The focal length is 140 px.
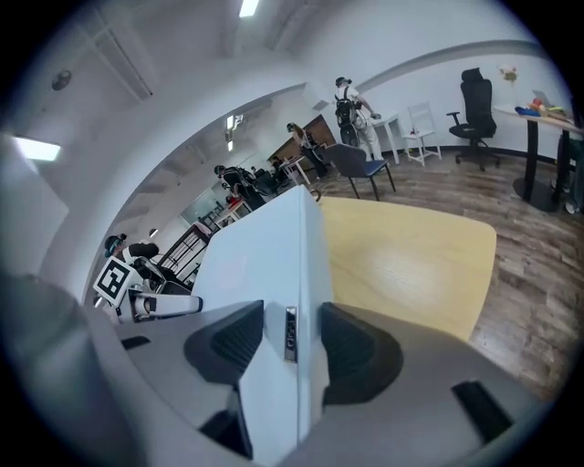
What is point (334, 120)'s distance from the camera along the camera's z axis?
9.010ft

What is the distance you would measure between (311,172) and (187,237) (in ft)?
14.990

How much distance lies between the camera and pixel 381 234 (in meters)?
0.265

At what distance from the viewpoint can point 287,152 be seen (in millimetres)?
5775

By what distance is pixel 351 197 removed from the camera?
2022 mm

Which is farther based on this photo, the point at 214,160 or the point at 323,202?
the point at 214,160

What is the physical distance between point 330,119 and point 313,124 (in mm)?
897

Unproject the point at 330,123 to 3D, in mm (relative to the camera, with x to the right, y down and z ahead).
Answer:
(945, -2842, 2892)

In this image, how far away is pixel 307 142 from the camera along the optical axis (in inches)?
121.13

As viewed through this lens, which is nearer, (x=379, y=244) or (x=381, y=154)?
(x=379, y=244)

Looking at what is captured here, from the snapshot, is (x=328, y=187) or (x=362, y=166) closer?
(x=362, y=166)

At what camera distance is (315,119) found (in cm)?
329.7

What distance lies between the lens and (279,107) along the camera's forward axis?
3686mm

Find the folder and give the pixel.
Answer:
(265, 246)

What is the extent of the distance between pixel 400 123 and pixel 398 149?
1.816 feet

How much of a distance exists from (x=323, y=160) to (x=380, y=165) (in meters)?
3.054

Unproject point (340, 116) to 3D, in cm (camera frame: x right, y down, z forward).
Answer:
(75.5, -190.2, 174.1)

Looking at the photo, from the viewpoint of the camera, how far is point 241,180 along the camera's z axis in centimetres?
273.7
